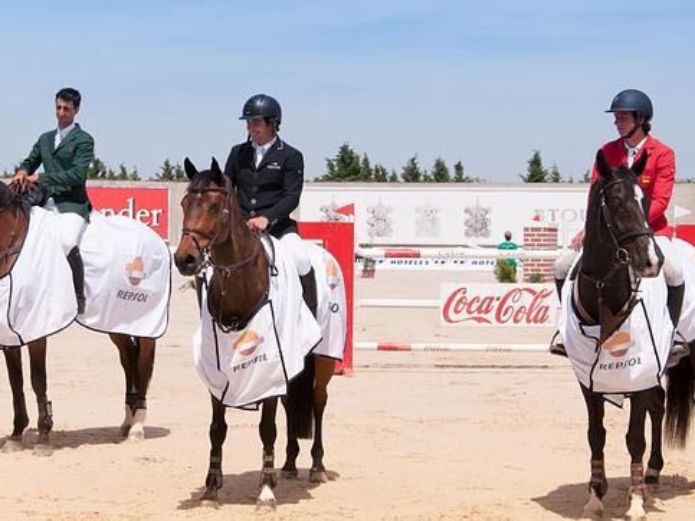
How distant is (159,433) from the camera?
31.5 feet

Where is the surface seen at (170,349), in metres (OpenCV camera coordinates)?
(-2.38, 1.19, 15.95)

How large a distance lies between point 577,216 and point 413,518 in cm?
4463

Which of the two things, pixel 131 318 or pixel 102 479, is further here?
pixel 131 318

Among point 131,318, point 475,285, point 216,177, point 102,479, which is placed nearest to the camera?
point 216,177

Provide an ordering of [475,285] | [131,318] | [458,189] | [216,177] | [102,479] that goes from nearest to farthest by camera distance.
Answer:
1. [216,177]
2. [102,479]
3. [131,318]
4. [475,285]
5. [458,189]

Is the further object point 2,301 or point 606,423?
point 606,423

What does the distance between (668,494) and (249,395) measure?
276 centimetres

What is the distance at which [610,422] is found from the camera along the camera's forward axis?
1044 cm

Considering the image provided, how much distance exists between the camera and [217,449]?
6.93 m

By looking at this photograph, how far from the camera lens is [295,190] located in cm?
741

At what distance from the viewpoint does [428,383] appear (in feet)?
42.4

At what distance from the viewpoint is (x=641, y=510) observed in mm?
6574

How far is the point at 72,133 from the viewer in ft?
30.5

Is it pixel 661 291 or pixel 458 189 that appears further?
pixel 458 189

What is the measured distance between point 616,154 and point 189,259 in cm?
280

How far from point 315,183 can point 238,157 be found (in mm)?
44356

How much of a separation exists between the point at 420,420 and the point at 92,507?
4065 millimetres

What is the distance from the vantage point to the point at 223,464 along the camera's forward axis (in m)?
8.28

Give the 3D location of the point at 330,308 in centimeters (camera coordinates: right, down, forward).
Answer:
(-11, 31, 770)

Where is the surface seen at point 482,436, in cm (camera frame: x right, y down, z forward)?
(108, 141, 952)

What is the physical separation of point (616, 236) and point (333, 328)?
2116 mm

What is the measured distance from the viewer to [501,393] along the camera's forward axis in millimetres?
12167
